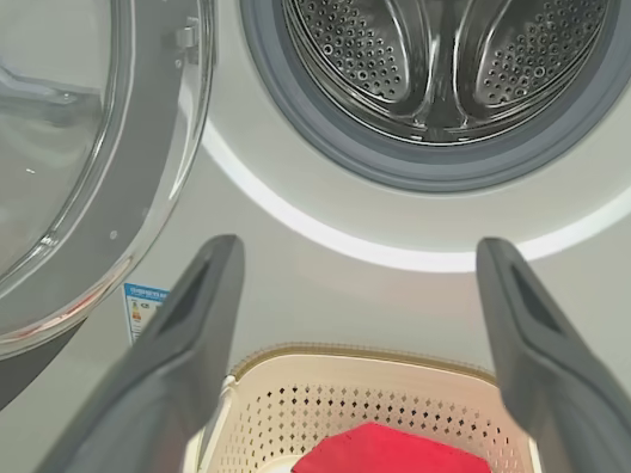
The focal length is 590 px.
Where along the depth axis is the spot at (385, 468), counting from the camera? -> approximately 20.1 inches
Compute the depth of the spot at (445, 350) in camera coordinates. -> approximately 22.8 inches
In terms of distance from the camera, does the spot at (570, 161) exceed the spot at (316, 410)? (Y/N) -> N
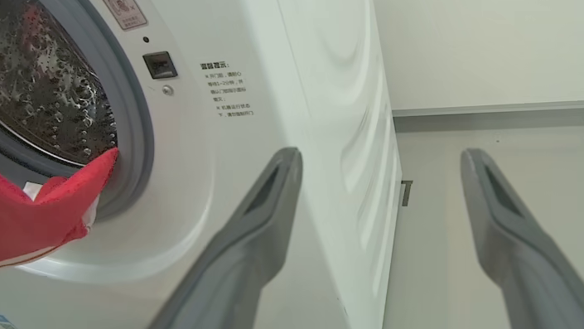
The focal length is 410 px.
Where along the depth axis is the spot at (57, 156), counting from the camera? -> approximately 21.4 inches
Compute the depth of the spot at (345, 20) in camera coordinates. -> approximately 19.4 inches
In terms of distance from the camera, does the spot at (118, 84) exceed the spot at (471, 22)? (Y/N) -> N
